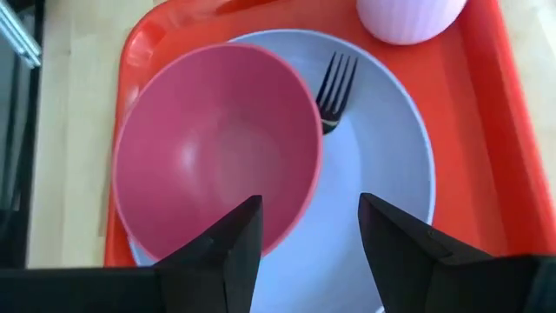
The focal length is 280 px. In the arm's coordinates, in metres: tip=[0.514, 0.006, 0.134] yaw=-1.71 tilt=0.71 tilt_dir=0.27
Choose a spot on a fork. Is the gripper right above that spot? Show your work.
Fork: pixel (331, 109)
Where the gripper would land: (346, 222)
Gap right in the picture ~ -0.006 m
Gap up in the picture ~ 0.090 m
Picture right, in the arm's axes = (cos(yaw), sin(yaw)) = (cos(-1.71), sin(-1.71)) = (-0.139, -0.990)
Picture up, in the arm's axes = (-sin(yaw), cos(yaw)) = (0.990, -0.139)
Move = gap right * picture right + gap up * picture up = -0.006 * (-0.139, -0.990) + 0.090 * (0.990, -0.139) = (0.090, -0.007) m
Goal = tip + move = (0.514, 0.006) + (0.090, -0.007) = (0.604, -0.001) m
Length of the move = sqrt(0.090**2 + (-0.007)**2) = 0.090 m
Lined up (within 0.02 m)? 0.090 >= 0.02, so no
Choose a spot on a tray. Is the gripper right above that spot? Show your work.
Tray: pixel (454, 70)
Where the gripper would land: (346, 222)
Gap right in the picture ~ 0.093 m
Gap up in the picture ~ 0.116 m
Picture right, in the arm's axes = (cos(yaw), sin(yaw)) = (cos(-1.71), sin(-1.71)) = (-0.139, -0.990)
Picture up, in the arm's axes = (-sin(yaw), cos(yaw)) = (0.990, -0.139)
Move = gap right * picture right + gap up * picture up = 0.093 * (-0.139, -0.990) + 0.116 * (0.990, -0.139) = (0.102, -0.108) m
Goal = tip + move = (0.514, 0.006) + (0.102, -0.108) = (0.616, -0.102) m
Length of the move = sqrt(0.102**2 + (-0.108)**2) = 0.149 m
Lined up (within 0.02 m)? 0.149 >= 0.02, so no
